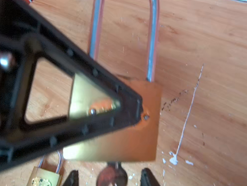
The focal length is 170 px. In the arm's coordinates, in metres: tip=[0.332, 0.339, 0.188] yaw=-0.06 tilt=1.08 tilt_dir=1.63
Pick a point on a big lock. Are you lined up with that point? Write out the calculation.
Big lock: pixel (125, 134)
Spot straight below the gripper: (111, 179)
Gap right in the picture ≈ 0.013 m
Gap up in the picture ≈ 0.019 m
Picture right, in the arm's axes = (cos(yaw), sin(yaw)) = (cos(-0.06), sin(-0.06)) = (0.998, -0.060)
Picture up, in the arm's axes = (-sin(yaw), cos(yaw)) = (0.060, 0.998)
Move = gap right × picture right + gap up × picture up = 0.013 × (0.998, -0.060) + 0.019 × (0.060, 0.998) = (0.014, 0.018) m
Target = tip + move = (0.332, 0.339) + (0.014, 0.018) = (0.346, 0.357) m
Length of the move = √(0.014² + 0.018²) = 0.023 m
Lined up (within 0.02 m)? 0.023 ≥ 0.02, so no
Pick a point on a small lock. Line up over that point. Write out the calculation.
Small lock: pixel (42, 183)
Spot straight below the gripper: (111, 179)
Gap right in the picture ≈ -0.132 m
Gap up in the picture ≈ 0.013 m, after correcting for the viewing angle (in raw pixels, the point is below the landing spot)
Picture right, in the arm's axes = (cos(yaw), sin(yaw)) = (cos(-0.06), sin(-0.06)) = (0.998, -0.060)
Picture up, in the arm's axes = (-sin(yaw), cos(yaw)) = (0.060, 0.998)
Move = gap right × picture right + gap up × picture up = -0.132 × (0.998, -0.060) + 0.013 × (0.060, 0.998) = (-0.131, 0.021) m
Target = tip + move = (0.332, 0.339) + (-0.131, 0.021) = (0.201, 0.360) m
Length of the move = √((-0.131)² + 0.021²) = 0.133 m
Already lined up (within 0.02 m)? 0.133 ≥ 0.02, so no
